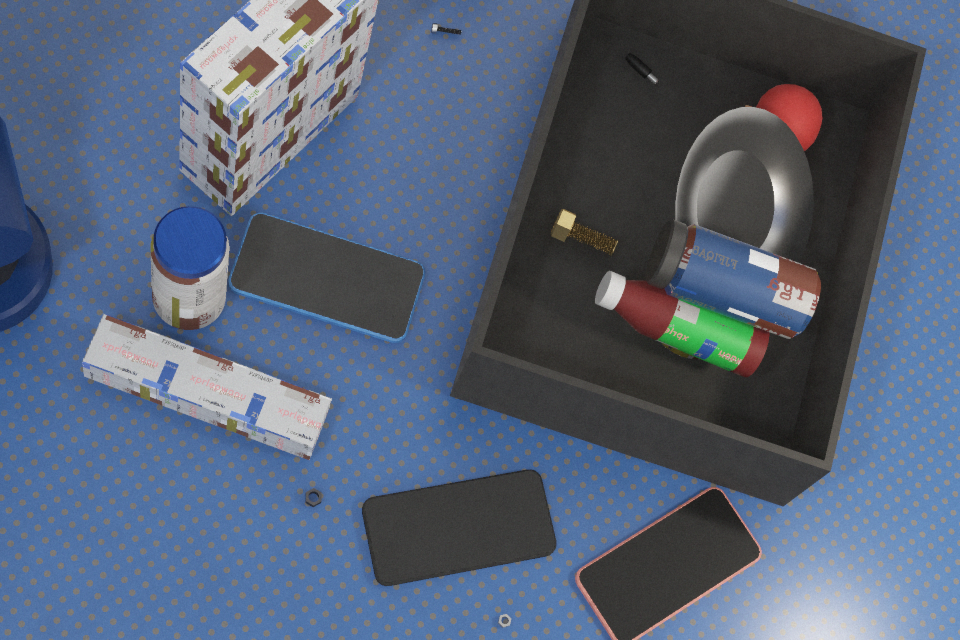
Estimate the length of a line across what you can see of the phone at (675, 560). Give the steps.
Physical size ≈ 15.1 cm
Endpoints: (595, 612), (740, 518)
Apparent size = √((740 − 595)² + (612 − 518)²) = 173 px
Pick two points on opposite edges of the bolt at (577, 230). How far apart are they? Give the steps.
Physical size ≈ 5.8 cm
Endpoints: (555, 221), (615, 247)
Apparent size = √((615 − 555)² + (247 − 221)²) = 65 px
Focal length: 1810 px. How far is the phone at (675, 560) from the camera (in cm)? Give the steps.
Depth = focal length × physical size / apparent size = 1810 × 15.1 / 173 = 158.0 cm
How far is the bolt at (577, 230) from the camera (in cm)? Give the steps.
Depth = focal length × physical size / apparent size = 1810 × 5.8 / 65 = 161.5 cm
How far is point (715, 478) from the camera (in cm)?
152.4
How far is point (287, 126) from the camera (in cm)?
149.0
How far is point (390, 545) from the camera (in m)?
1.467
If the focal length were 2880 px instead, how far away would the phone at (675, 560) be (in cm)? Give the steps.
Depth = focal length × physical size / apparent size = 2880 × 15.1 / 173 = 251.4 cm
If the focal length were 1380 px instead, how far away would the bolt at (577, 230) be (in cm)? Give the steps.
Depth = focal length × physical size / apparent size = 1380 × 5.8 / 65 = 123.1 cm
